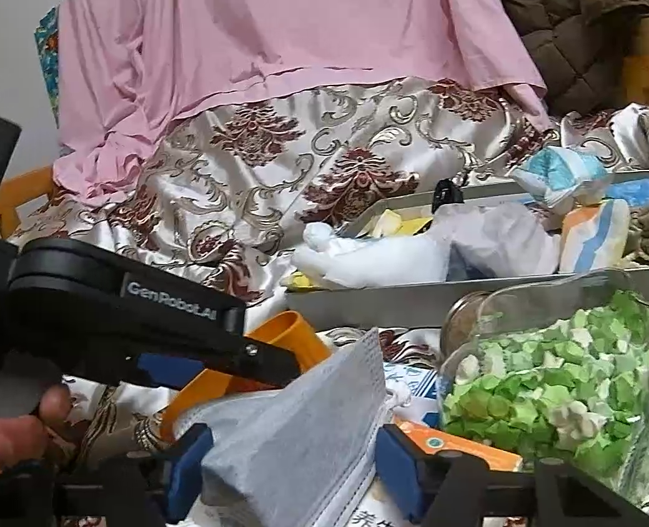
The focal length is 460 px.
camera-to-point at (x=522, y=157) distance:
65 centimeters.
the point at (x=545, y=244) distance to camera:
31 centimeters.
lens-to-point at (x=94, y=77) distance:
105 centimeters.
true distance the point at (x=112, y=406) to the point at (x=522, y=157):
64 centimeters.
